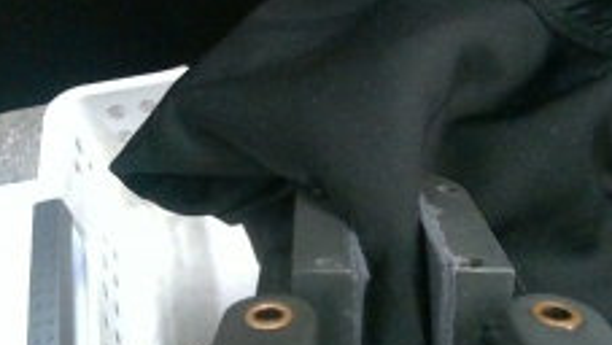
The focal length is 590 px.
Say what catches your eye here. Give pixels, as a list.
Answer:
- garment (562, 68)

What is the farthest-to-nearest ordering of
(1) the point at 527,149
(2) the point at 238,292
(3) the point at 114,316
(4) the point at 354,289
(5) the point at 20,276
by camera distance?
(5) the point at 20,276 → (2) the point at 238,292 → (3) the point at 114,316 → (1) the point at 527,149 → (4) the point at 354,289

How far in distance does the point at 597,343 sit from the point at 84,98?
25.6cm

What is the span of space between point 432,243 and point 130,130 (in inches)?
9.32

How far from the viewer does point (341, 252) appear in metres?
0.084

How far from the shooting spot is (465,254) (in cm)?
8.0

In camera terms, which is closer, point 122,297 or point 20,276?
point 122,297

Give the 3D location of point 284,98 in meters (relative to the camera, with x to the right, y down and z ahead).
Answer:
(-0.004, -0.013, 0.105)

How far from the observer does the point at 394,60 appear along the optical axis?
0.104 meters

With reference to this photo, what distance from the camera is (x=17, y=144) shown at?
51.23 inches

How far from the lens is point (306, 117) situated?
0.101 meters

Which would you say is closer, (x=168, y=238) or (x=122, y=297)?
(x=122, y=297)

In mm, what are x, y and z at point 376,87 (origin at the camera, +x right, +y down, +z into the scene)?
(12, -14, 100)

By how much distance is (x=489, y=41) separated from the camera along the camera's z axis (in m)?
0.122

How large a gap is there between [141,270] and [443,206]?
0.232 m

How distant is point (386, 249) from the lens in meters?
0.089

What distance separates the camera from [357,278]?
0.079m

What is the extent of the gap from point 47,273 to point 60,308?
16 mm
